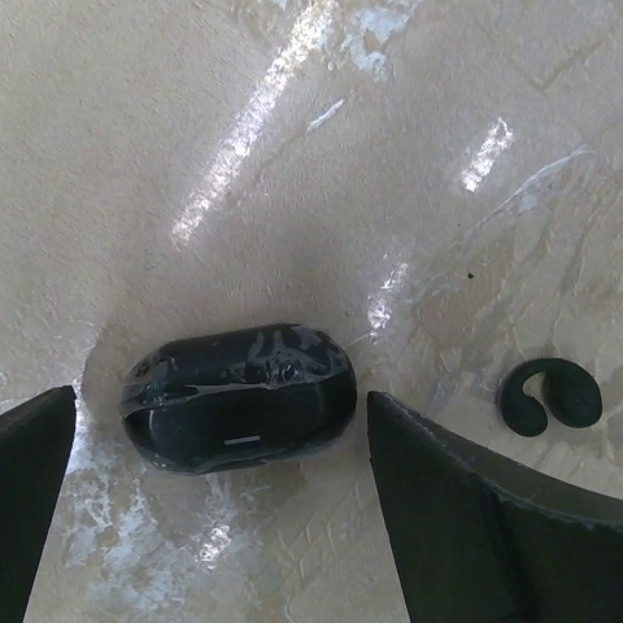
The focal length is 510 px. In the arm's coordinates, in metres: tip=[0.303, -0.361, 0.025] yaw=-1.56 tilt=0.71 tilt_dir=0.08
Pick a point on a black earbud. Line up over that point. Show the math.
Black earbud: pixel (571, 395)
Spot straight below the gripper: (219, 398)
Gap right in the picture ≈ 0.103 m
Gap up in the picture ≈ 0.002 m
Picture right, in the arm's axes = (cos(yaw), sin(yaw)) = (cos(-1.56), sin(-1.56)) = (0.011, -1.000)
Picture up, in the arm's axes = (-sin(yaw), cos(yaw)) = (1.000, 0.011)
Move = gap right × picture right + gap up × picture up = 0.103 × (0.011, -1.000) + 0.002 × (1.000, 0.011) = (0.003, -0.103) m
New position = tip + move = (0.303, -0.361) + (0.003, -0.103) = (0.306, -0.464) m
Length of the move = √(0.003² + (-0.103)²) = 0.103 m
Lined up already (within 0.02 m)? 0.103 ≥ 0.02, so no
